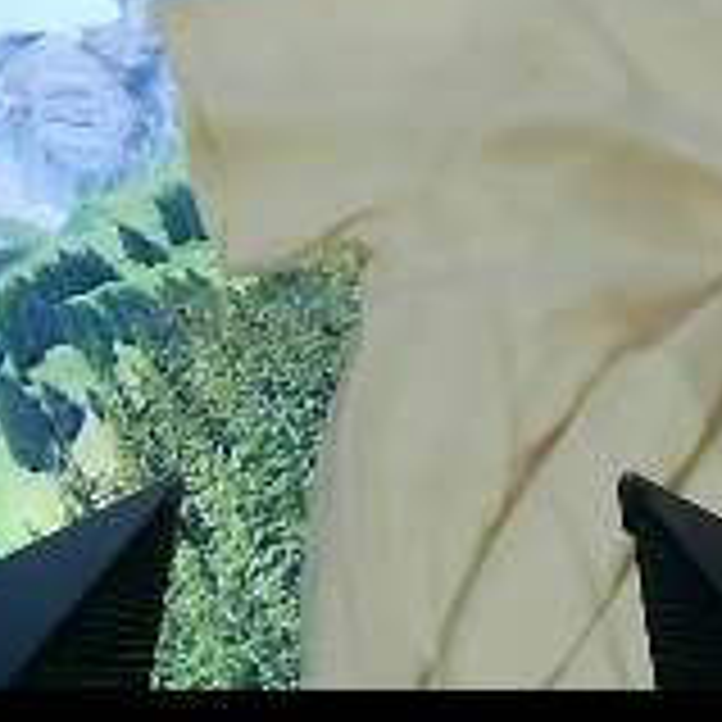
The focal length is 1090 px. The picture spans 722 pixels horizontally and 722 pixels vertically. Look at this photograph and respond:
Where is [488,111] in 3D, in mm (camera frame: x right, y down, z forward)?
(67, -132, 572)

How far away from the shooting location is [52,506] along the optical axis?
50.4 centimetres

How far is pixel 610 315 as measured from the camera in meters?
0.525

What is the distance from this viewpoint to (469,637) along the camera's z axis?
0.466m

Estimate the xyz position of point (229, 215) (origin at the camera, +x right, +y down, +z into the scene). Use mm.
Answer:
(-67, -74, 555)

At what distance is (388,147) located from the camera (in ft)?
1.855

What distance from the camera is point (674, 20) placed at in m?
0.590

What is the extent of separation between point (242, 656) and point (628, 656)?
163mm

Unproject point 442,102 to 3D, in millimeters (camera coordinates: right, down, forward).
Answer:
(43, -138, 575)

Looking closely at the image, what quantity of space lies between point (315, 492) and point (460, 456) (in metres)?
0.068

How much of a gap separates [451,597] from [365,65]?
0.942ft

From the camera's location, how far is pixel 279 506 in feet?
1.631

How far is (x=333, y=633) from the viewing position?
1.534 ft

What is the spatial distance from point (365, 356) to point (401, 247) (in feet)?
0.201

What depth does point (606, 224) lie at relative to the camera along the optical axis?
0.544 metres

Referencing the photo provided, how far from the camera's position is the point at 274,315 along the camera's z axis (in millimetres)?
535

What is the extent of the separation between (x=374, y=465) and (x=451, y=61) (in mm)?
231

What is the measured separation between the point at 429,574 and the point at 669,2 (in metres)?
0.344
